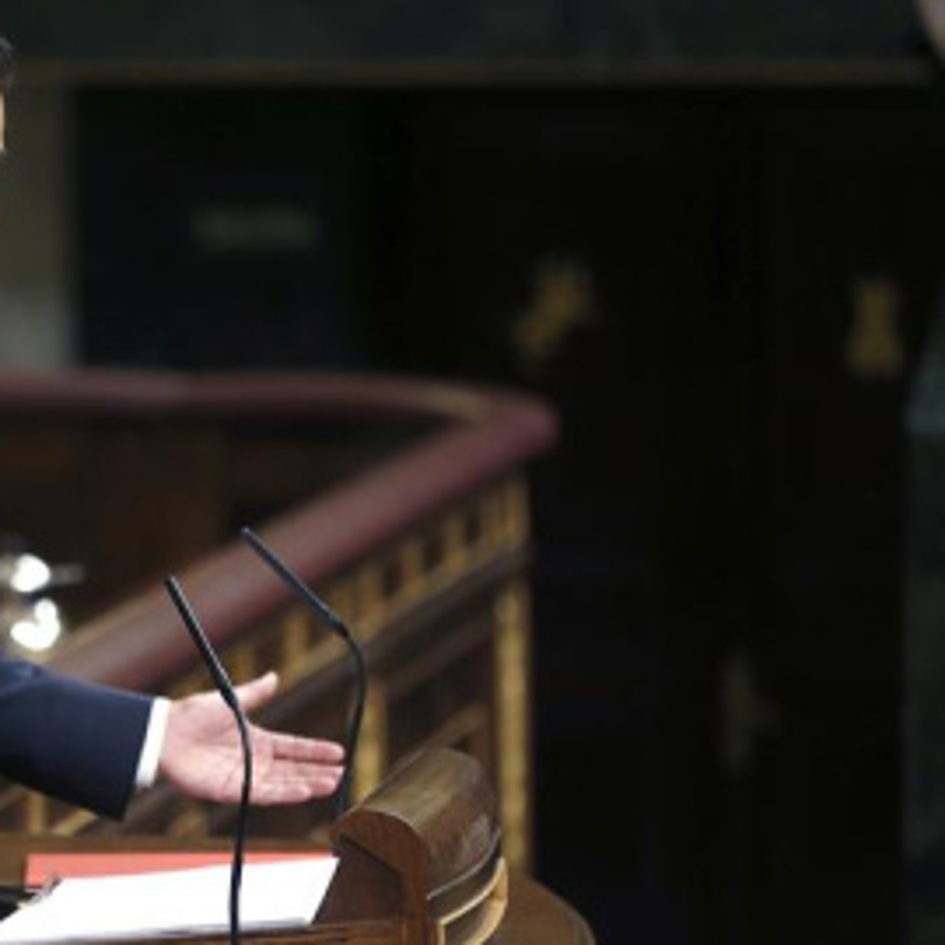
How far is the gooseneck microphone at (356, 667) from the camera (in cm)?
556.8
